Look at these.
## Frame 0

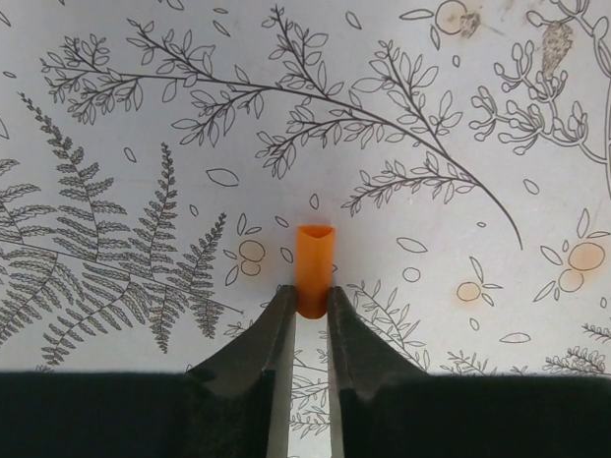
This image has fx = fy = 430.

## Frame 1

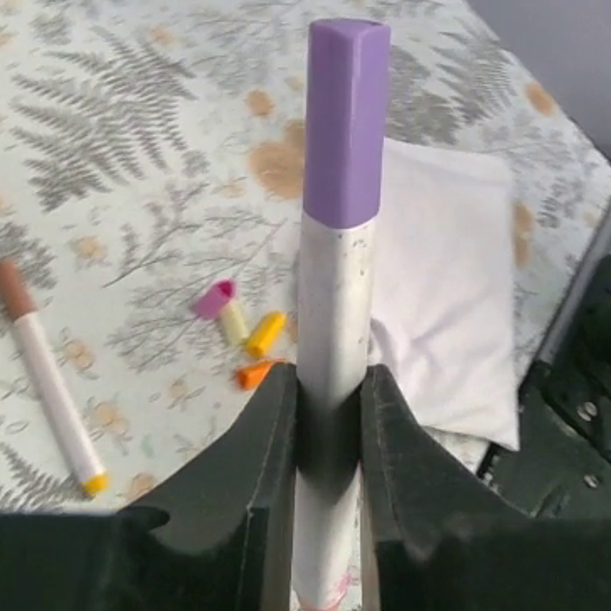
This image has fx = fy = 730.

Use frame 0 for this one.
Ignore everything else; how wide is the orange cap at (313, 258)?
0.5 inches.

